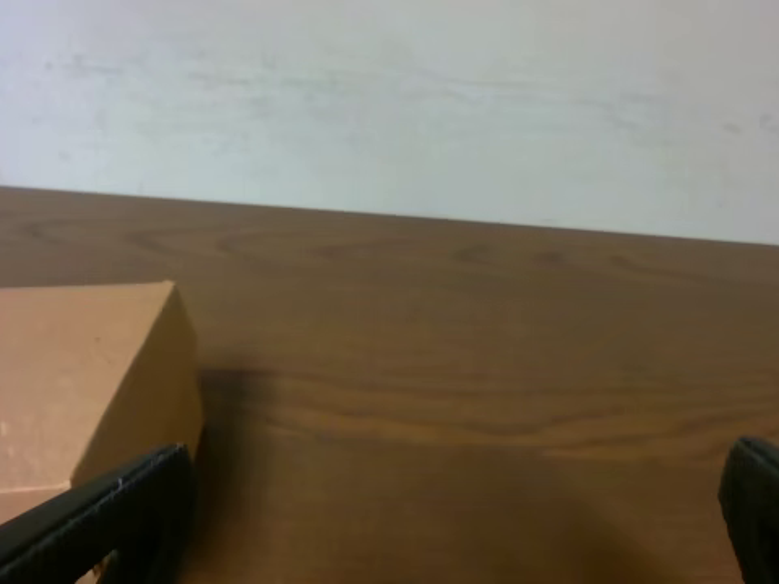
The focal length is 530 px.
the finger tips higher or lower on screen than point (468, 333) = lower
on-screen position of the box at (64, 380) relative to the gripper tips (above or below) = above
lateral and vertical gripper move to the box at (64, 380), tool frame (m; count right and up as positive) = [-0.148, -0.045]
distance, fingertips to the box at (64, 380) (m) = 0.182
